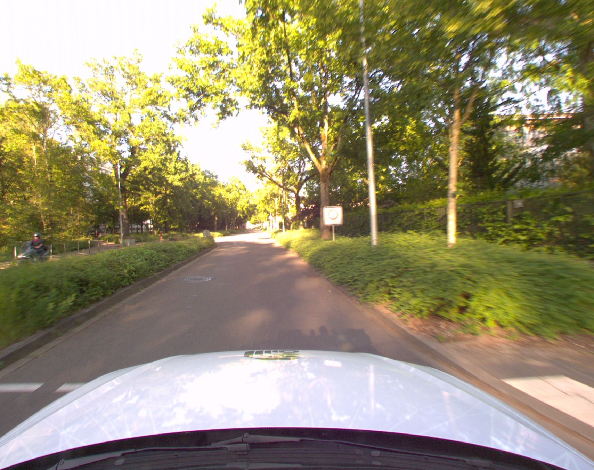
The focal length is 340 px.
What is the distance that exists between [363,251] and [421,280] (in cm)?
250

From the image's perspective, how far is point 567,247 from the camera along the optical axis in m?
8.87

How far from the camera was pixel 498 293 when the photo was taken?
4639 mm

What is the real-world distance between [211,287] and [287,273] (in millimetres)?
3339

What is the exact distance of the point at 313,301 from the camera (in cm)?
691

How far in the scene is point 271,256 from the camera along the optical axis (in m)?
17.2

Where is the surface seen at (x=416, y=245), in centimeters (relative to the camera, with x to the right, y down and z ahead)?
(237, 21, 708)

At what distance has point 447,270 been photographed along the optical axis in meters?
5.10

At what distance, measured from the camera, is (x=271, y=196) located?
58104 millimetres

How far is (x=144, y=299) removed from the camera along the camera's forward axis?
23.1 ft

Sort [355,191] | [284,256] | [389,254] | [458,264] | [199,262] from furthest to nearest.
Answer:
[355,191] > [284,256] > [199,262] > [389,254] > [458,264]

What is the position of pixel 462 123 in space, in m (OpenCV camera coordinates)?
(2.86, -1.94, 6.14)

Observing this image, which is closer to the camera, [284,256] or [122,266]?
[122,266]

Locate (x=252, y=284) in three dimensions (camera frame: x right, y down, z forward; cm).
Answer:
(-122, 129, 891)

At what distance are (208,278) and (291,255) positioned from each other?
7.55 m

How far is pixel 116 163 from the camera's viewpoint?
32.0 meters

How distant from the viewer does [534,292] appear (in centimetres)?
471

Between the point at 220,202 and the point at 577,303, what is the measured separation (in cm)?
5687

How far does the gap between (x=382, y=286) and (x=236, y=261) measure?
31.3ft

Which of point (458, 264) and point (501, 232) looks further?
point (501, 232)

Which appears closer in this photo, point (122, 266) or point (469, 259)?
point (469, 259)

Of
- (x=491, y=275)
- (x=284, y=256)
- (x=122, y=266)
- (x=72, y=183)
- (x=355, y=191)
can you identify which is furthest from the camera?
(x=355, y=191)

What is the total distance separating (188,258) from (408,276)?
36.5 feet
